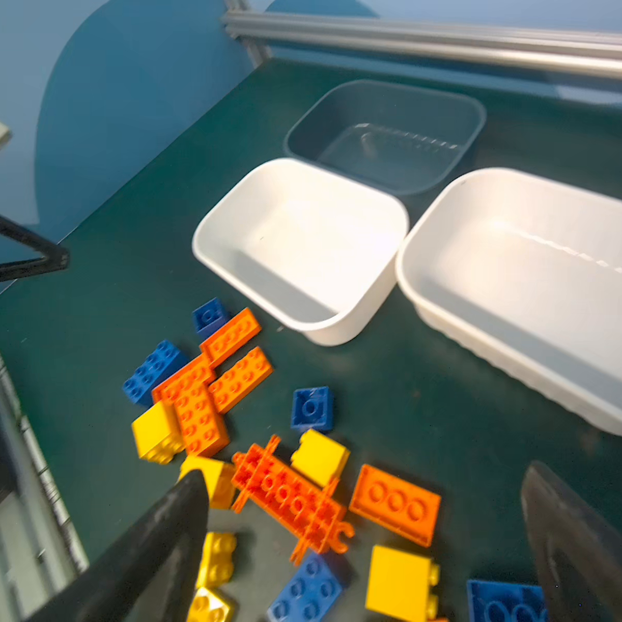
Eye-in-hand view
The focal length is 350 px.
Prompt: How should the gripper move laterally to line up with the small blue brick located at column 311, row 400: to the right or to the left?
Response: Left

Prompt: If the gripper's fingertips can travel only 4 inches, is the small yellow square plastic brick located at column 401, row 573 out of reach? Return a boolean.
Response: True

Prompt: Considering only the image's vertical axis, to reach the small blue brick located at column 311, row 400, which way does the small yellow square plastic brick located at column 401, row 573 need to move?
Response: Up

